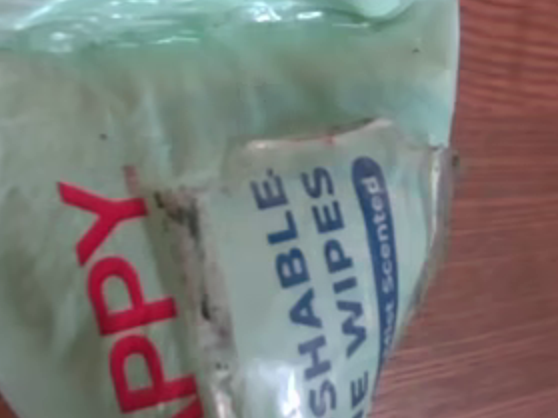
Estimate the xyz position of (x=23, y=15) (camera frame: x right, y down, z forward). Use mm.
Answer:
(-42, -32, 105)

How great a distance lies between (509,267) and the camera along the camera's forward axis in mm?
208

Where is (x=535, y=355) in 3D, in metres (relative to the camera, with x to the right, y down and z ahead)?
(0.087, 0.050, 0.224)

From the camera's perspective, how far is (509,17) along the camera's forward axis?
7.60 inches

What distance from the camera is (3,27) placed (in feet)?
0.339

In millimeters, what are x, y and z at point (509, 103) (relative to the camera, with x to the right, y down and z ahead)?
(67, -31, 197)

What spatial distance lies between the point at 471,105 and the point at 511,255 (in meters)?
0.051

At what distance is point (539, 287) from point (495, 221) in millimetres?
35

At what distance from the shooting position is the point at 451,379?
0.651ft

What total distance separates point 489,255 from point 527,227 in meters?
0.020

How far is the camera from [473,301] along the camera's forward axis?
0.654 feet

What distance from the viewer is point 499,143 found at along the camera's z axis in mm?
198

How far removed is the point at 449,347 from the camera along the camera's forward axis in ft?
0.643

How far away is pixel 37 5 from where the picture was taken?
0.349ft

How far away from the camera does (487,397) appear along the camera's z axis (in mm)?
211
